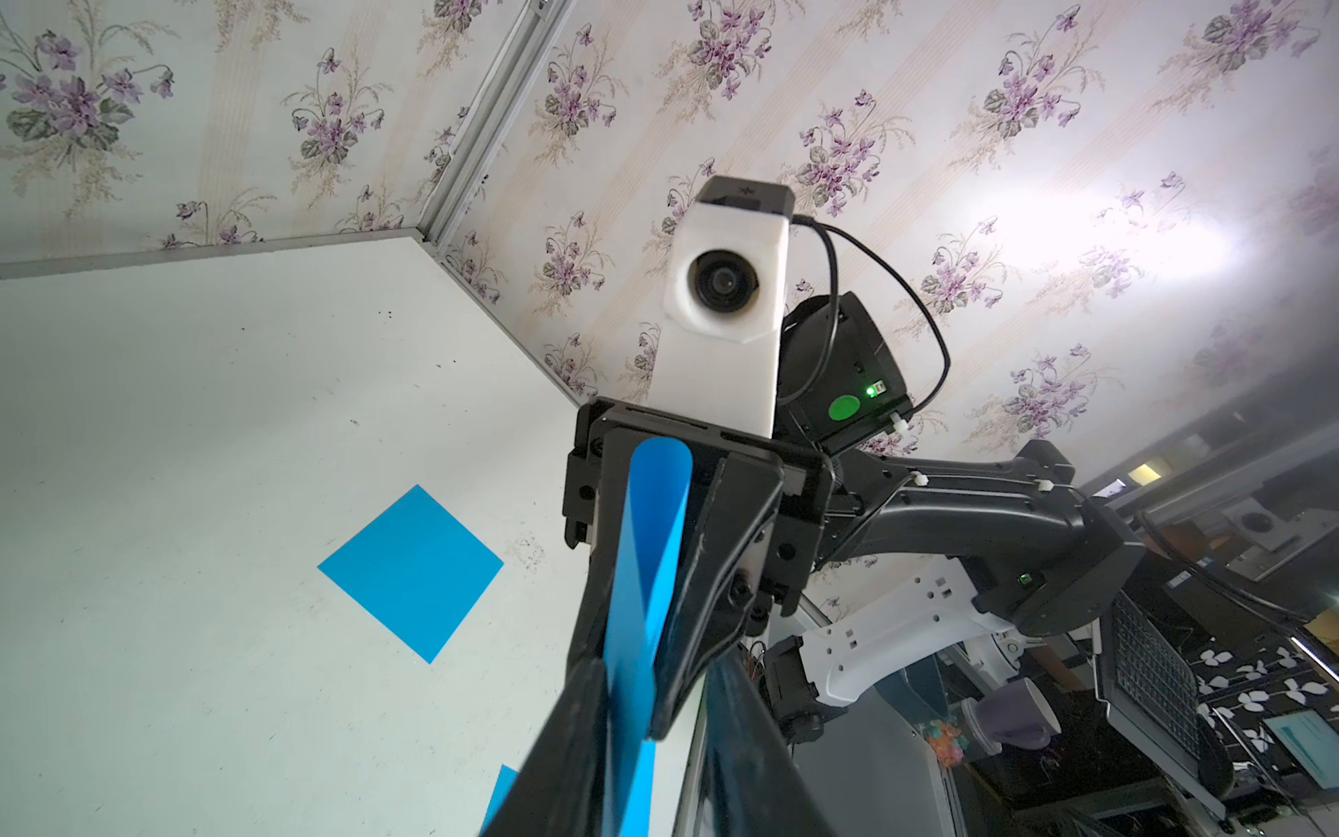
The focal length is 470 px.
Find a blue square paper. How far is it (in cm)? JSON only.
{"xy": [411, 568], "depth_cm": 43.6}
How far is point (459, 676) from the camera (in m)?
0.409
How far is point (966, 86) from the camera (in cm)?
59.8
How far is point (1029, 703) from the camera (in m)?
0.813
